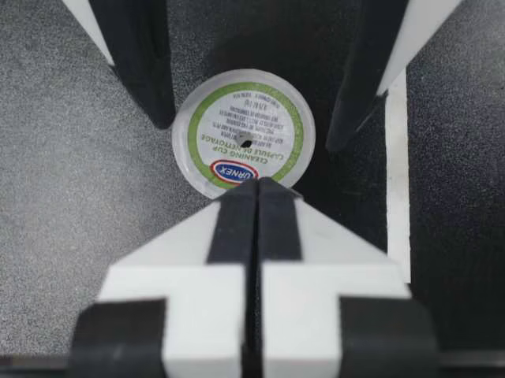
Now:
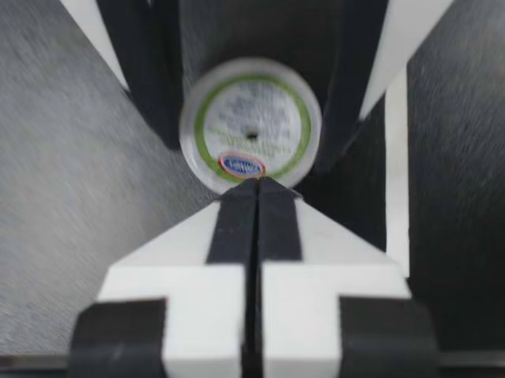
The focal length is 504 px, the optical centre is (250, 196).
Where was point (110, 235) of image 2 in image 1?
[108, 241]
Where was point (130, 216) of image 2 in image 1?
[129, 223]
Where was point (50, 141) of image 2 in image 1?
[51, 147]
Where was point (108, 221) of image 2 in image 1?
[106, 227]
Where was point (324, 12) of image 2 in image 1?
[324, 22]
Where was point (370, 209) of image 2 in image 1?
[370, 215]
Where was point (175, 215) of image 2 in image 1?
[174, 221]
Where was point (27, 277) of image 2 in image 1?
[23, 284]
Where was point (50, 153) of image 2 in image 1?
[50, 160]
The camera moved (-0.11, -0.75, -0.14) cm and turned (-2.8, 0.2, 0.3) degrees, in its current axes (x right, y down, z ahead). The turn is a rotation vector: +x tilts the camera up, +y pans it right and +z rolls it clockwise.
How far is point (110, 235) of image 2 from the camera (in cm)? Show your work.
Same point in image 1: (108, 241)
Lens distortion: small
With the camera's turn undone = (108, 241) rotated by (2.8, -0.2, -0.3) degrees = (107, 217)
Shift in y = 217 - 235 = -18 px
Pixels from centre = 217 - 196 = 21 px
Depth = (focal length * move down - pixels from centre * move ahead) / shift = (504 * (-0.75) - 21 * (-0.14)) / (-18) = (-378 - (-2.94)) / (-18) = -375.06 / (-18) = 20.8 cm
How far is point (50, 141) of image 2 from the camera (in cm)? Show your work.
Same point in image 1: (51, 147)
Lens distortion: small
With the camera's turn undone = (51, 147) rotated by (2.8, -0.2, -0.3) degrees = (47, 123)
Shift in y = 123 - 141 = -18 px
Pixels from centre = 123 - 196 = -73 px
Depth = (focal length * move down - pixels from centre * move ahead) / shift = (504 * (-0.75) - (-73) * (-0.14)) / (-18) = (-378 - 10.22) / (-18) = -388.22 / (-18) = 21.6 cm
